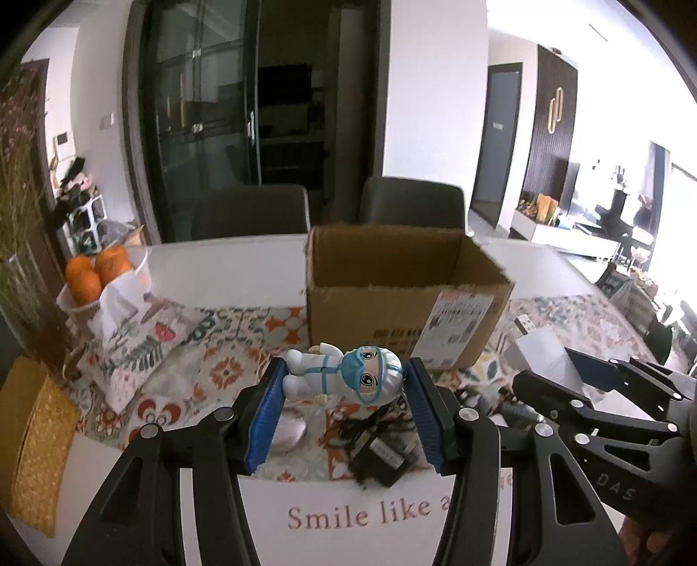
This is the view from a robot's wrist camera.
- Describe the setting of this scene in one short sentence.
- It is an indoor, home-like room with a white table partly covered by a patterned cloth.
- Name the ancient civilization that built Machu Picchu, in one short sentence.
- Machu Picchu was built by the Inca.
- Give me the range from the camera to the small figurine at (344, 375). (in inches) Use a full sentence.
- Along the camera's viewing axis, the small figurine at (344, 375) is 4.1 inches out.
- How far away does the point at (330, 480) sit from the point where this was shot (inches)? Use a full sentence.
- The distance from the camera to the point at (330, 480) is 9.4 inches.
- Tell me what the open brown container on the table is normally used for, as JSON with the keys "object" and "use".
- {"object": "cardboard box", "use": "storing, packing or shipping items"}
- Distance of the point at (164, 176) from the lens (inches)? Use a full sentence.
- Along the camera's viewing axis, the point at (164, 176) is 52.0 inches out.
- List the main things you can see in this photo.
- There is a toy figure between gripper fingers, an open cardboard box, oranges, a patterned cloth, two dark chairs and a tangle of black items on a table.
